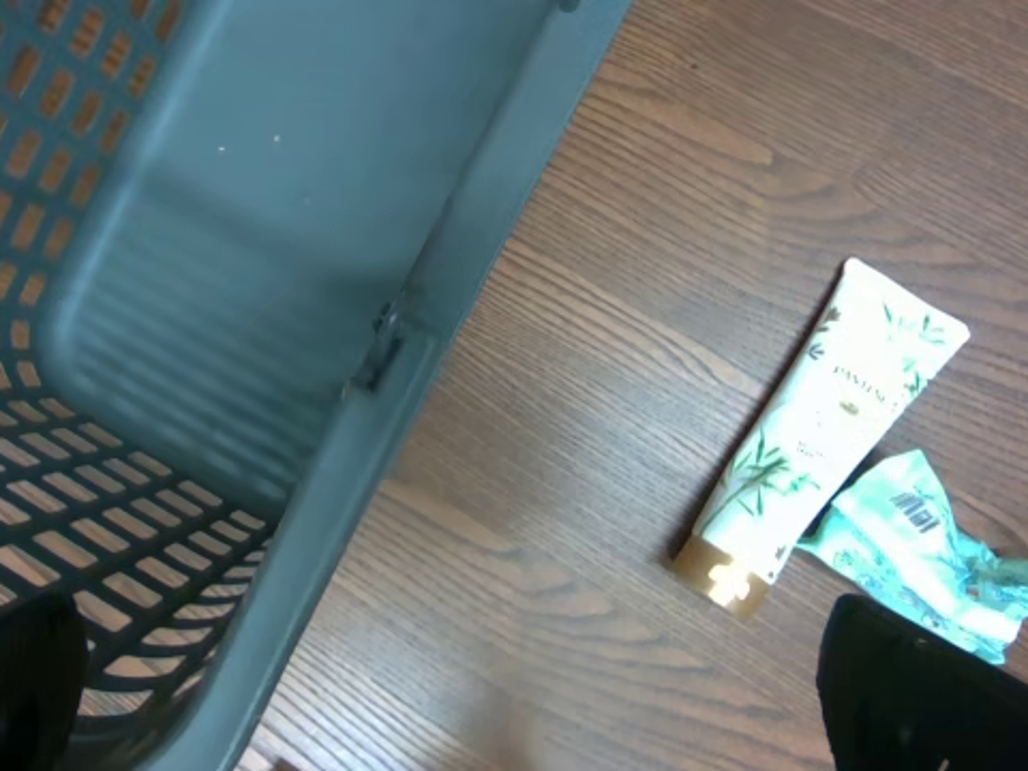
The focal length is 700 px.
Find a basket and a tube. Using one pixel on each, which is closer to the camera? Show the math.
Basket: pixel (135, 213), depth ≈ 46.3 cm
Tube: pixel (883, 341), depth ≈ 39.0 cm
Comparison: 39.0 < 46.3
Closer to the camera: tube
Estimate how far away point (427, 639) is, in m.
0.435
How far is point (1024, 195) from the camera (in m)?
0.401
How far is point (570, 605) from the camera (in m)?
0.425
